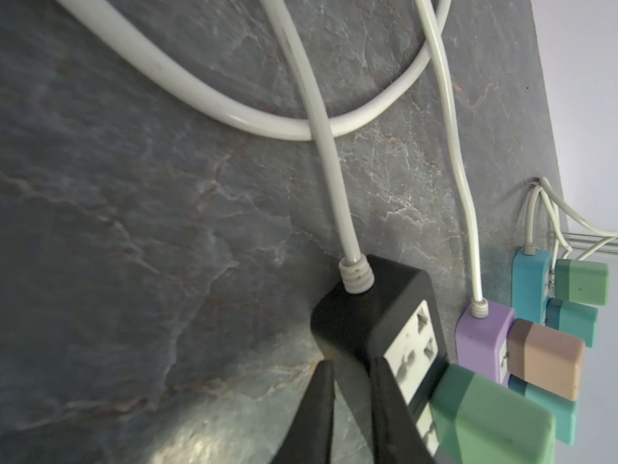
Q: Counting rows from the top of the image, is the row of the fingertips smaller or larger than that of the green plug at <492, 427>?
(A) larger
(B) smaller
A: (B)
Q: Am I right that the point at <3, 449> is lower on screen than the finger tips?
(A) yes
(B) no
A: (A)
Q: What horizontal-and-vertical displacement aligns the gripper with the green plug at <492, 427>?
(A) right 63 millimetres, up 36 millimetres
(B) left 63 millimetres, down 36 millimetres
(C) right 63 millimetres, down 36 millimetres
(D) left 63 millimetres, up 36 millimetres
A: (C)
